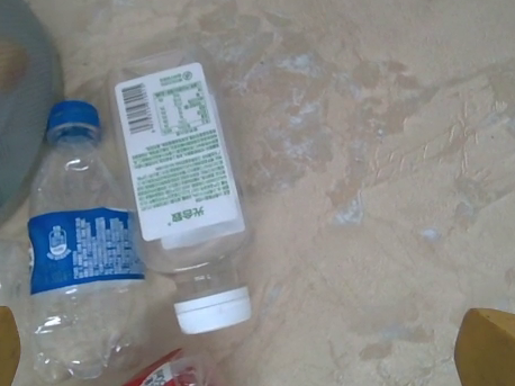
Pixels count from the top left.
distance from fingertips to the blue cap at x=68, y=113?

About 0.215 m

